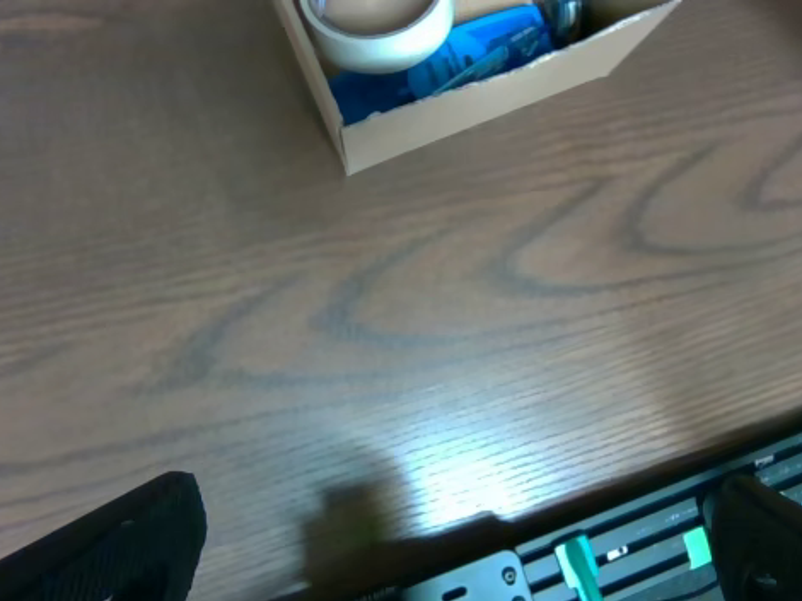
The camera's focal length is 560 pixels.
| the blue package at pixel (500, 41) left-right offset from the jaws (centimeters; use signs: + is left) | -2.9 |
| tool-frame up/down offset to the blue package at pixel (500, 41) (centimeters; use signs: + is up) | 7.1 |
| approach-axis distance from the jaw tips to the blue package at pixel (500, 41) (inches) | 12.2 |
